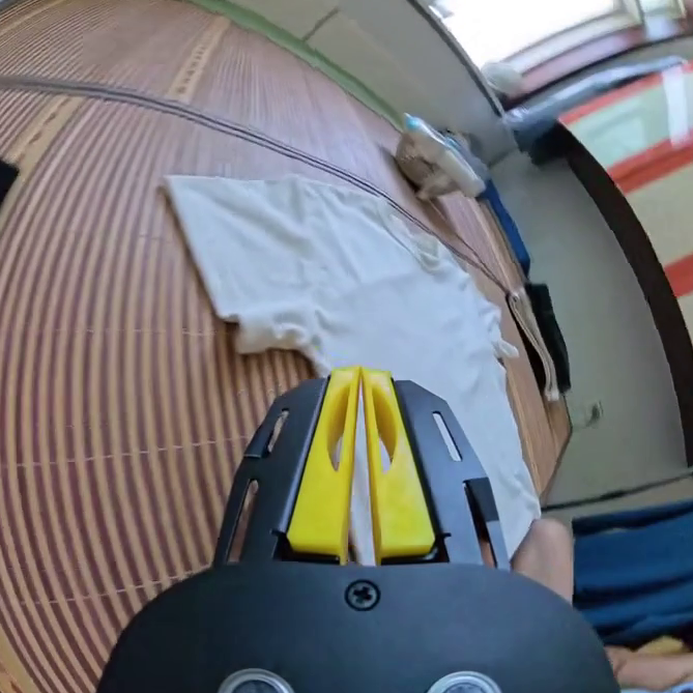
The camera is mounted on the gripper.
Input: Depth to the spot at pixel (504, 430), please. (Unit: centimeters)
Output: 63.7 cm.
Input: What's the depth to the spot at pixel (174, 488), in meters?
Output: 0.173 m.
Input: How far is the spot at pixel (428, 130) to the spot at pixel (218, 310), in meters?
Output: 0.973 m.
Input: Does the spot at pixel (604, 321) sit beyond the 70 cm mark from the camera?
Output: Yes.
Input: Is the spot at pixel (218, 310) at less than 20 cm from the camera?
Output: No.
